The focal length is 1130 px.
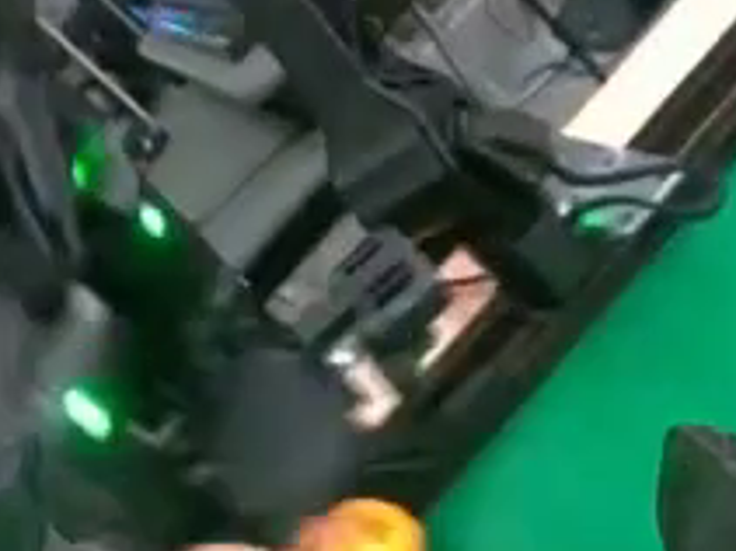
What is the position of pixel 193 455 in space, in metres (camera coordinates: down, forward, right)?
(0.069, 0.432, -0.068)

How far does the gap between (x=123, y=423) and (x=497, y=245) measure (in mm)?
286

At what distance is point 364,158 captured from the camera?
0.590 meters

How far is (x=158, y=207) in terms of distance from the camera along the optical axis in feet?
1.422

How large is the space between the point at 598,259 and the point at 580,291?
0.020m

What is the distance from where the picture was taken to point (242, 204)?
1004mm

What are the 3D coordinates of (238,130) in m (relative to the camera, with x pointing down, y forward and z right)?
(-0.143, 1.116, -0.130)

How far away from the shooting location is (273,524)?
427 millimetres

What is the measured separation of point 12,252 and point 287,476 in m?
0.129

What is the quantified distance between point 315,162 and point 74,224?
0.540 meters

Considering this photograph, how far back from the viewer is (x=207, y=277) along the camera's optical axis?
442 millimetres

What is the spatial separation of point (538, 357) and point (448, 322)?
8.2 centimetres

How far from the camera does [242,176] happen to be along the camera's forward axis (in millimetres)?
1029

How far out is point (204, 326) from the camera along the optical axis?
0.439 meters

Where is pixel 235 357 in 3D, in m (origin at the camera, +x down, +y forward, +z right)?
(0.032, 0.440, -0.053)

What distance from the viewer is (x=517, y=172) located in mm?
612

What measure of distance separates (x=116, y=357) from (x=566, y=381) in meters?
0.308

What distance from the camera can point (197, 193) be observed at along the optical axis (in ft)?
3.578
